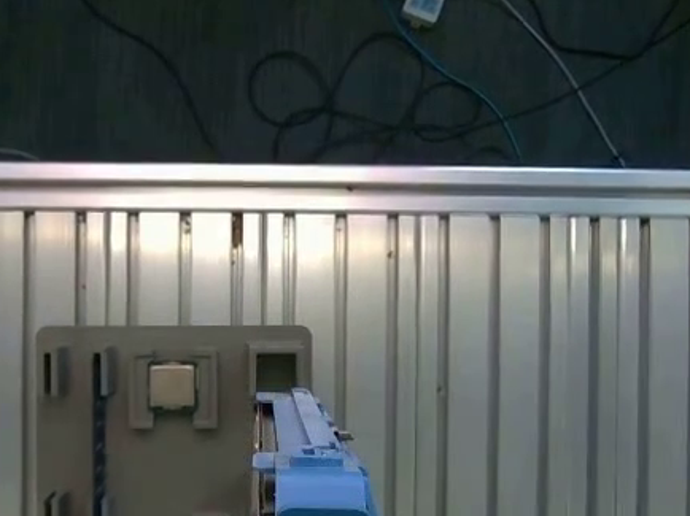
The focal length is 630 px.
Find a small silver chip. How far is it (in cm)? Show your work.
Position in the image: (175, 385)
Opposite edges: (148, 386), (196, 386)
Size in the image = 196 − 148 = 48 px
Physical size ≈ 3.5 cm
Distance = focal length × physical size / size in the image = 630 × 3.5 / 48 = 45.9 cm
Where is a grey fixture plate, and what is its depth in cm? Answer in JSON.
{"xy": [127, 469], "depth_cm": 47.4}
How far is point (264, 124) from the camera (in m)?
1.328
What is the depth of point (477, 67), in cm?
133.6
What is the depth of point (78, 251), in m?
0.488
